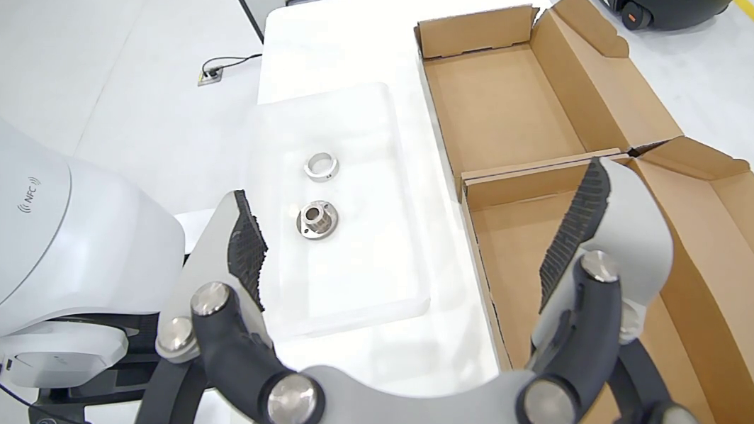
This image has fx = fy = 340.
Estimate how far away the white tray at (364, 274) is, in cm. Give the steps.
Actual size ≈ 31.5 cm
Edges: (306, 97), (352, 328)
Apparent size = √((352 - 306)² + (328 - 97)²) = 236 px
Distance from the camera = focal length · actual size / apparent size = 340 · 31.5 / 236 = 45.4 cm
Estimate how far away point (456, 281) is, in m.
0.416
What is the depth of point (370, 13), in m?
0.708
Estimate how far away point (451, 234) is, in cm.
44.8
